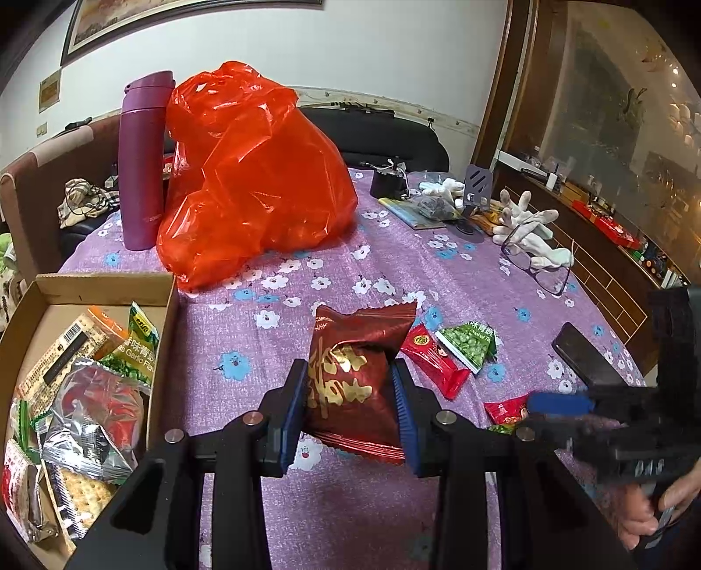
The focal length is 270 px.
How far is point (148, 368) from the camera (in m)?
0.147
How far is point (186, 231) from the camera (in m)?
0.215
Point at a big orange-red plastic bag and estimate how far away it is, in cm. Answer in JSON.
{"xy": [259, 181], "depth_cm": 23.1}
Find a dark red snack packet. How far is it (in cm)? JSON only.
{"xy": [351, 402], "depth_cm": 9.4}
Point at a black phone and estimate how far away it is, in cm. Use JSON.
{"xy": [570, 339], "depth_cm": 26.4}
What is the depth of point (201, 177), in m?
0.273
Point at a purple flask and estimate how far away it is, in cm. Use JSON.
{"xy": [139, 201], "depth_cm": 23.6}
